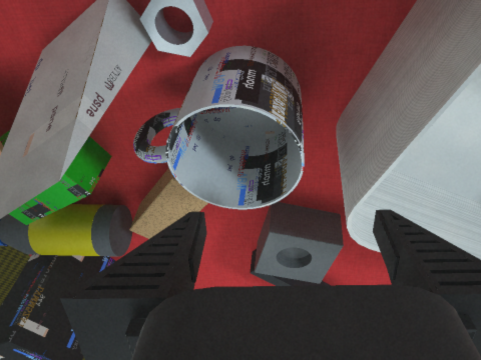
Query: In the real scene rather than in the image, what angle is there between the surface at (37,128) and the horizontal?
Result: 76 degrees
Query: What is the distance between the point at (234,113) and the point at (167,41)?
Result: 0.066 m
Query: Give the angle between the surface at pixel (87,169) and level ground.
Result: 90 degrees
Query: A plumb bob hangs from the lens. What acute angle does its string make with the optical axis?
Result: 44 degrees
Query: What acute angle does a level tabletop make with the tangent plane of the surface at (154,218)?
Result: 0 degrees
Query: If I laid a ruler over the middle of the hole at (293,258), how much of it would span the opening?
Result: 0.030 m
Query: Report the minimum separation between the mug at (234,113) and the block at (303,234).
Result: 0.064 m
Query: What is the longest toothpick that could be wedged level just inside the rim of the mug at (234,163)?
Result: 0.072 m
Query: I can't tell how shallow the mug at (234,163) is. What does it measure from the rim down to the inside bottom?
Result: 0.064 m
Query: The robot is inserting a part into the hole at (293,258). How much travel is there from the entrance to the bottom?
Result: 0.010 m
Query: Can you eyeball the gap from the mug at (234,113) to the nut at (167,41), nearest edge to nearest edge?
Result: 0.010 m
